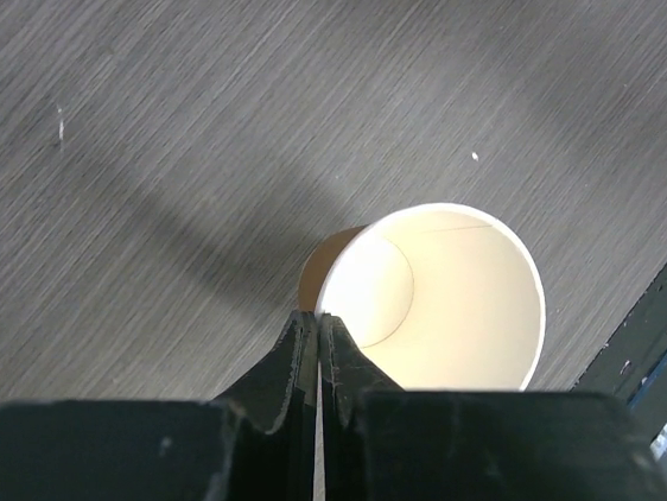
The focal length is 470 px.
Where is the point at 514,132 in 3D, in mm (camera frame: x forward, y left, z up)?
(315, -121, 79)

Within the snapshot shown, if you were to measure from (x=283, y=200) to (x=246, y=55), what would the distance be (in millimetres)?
81

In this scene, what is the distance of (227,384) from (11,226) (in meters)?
0.141

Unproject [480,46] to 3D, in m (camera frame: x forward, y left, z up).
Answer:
(0.299, -0.093, 0.129)

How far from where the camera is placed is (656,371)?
1.265 feet

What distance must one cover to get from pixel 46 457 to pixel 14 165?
246 millimetres

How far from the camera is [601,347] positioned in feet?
1.193

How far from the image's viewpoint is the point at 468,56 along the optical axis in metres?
0.297

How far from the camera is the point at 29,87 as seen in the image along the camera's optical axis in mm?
225

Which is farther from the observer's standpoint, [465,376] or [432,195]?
[432,195]

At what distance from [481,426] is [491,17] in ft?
1.062

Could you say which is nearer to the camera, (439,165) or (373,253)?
(373,253)

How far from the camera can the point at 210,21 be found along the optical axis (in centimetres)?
24.7

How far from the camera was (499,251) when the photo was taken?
171mm

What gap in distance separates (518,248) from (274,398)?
0.115 metres

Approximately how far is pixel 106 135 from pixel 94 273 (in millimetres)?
72

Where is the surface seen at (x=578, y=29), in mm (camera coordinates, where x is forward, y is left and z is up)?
(321, -167, 150)

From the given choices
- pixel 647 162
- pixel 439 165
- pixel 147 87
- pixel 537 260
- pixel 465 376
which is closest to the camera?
pixel 465 376

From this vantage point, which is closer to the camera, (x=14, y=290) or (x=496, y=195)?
(x=14, y=290)

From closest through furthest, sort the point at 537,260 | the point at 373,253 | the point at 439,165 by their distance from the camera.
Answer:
the point at 373,253, the point at 439,165, the point at 537,260

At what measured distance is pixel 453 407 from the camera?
0.034m

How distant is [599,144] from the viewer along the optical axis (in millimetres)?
339

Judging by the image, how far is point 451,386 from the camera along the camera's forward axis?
0.186 m
